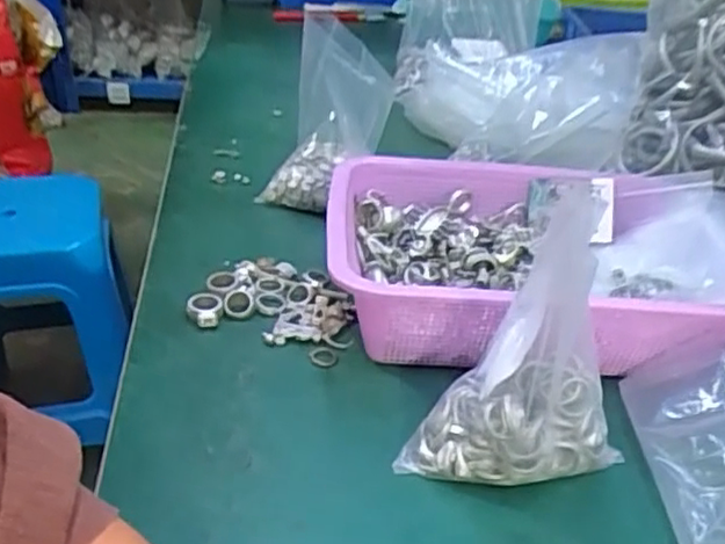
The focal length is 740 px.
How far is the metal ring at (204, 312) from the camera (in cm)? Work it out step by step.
Edges: (204, 291), (204, 329)
Physical size ≈ 2.8 cm
Size in pixels = 329 − 291 = 38 px
Depth = focal length × physical size / size in pixels = 740 × 2.8 / 38 = 54.5 cm
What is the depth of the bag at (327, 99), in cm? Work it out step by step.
Edges: (336, 17), (285, 207)
Physical size ≈ 18.2 cm
Size in pixels = √((336 − 285)² + (207 − 17)²) = 197 px
Depth = focal length × physical size / size in pixels = 740 × 18.2 / 197 = 68.4 cm
